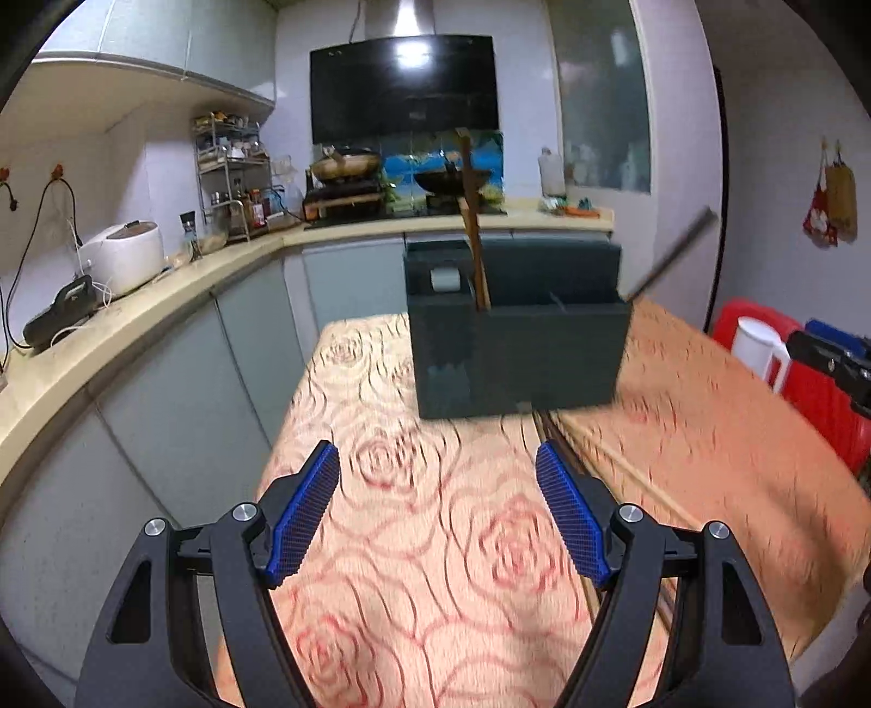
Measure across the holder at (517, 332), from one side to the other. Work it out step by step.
Physical size ~ 17.0 cm
Opposite edges: (512, 235), (529, 412)
Size in the image = sqrt((529 - 512)**2 + (412 - 235)**2) = 178 px
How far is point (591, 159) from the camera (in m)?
1.09
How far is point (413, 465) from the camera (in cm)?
28.0
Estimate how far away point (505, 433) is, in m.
0.31
